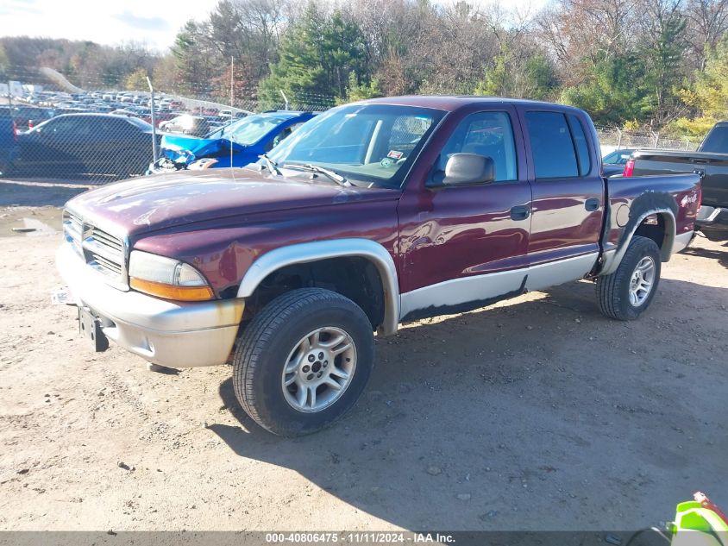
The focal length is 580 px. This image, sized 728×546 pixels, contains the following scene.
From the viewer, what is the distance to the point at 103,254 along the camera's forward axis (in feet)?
10.4

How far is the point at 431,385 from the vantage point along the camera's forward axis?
4.13 m

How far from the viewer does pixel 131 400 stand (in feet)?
12.3

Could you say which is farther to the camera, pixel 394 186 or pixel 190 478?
pixel 394 186

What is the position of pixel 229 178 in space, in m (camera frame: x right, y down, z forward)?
(-0.87, -0.61, 3.78)

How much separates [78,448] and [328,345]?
1485 mm

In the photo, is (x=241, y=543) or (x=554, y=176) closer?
(x=241, y=543)

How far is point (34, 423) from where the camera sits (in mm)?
3429

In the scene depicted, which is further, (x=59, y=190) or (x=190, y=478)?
(x=59, y=190)

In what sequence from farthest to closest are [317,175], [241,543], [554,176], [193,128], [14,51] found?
[14,51] > [193,128] > [554,176] > [317,175] > [241,543]

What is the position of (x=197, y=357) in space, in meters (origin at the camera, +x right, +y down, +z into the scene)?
(-0.85, 0.43, 2.98)

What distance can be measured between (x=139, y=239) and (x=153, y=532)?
138 cm

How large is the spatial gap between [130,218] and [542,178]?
9.79 feet

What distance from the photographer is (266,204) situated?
10.4 feet

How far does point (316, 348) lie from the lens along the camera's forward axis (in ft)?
10.9

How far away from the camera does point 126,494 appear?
9.43 ft

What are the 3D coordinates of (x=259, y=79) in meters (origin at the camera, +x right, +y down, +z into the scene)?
(-8.82, -16.25, 48.98)

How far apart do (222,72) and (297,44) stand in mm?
13441

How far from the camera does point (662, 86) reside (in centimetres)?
3218

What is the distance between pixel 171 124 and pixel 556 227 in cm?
1420

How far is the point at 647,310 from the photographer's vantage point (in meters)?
5.99

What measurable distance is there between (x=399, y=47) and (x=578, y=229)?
35.3m

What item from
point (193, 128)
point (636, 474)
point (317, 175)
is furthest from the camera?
point (193, 128)
